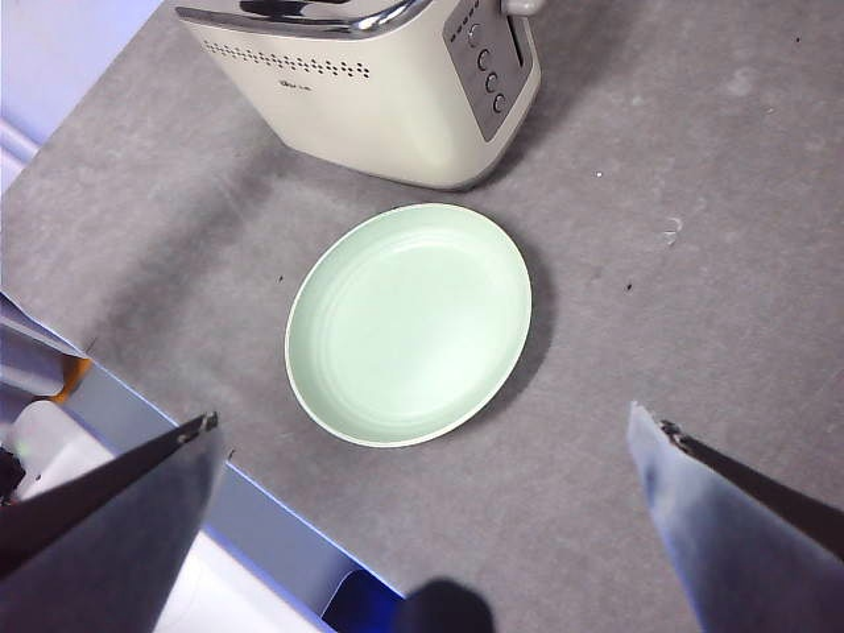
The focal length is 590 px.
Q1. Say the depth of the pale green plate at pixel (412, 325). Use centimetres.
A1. 46.1 cm

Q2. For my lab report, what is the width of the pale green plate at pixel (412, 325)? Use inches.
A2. 7.8 in

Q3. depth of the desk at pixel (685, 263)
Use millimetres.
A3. 408 mm

